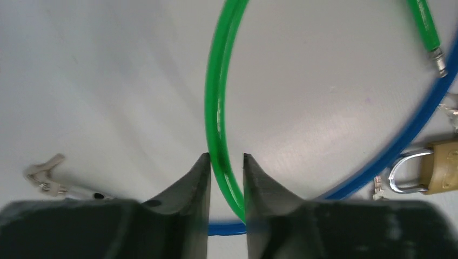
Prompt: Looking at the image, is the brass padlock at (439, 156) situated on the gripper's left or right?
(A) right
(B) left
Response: (A) right

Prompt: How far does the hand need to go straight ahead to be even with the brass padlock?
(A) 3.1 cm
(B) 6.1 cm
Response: (B) 6.1 cm

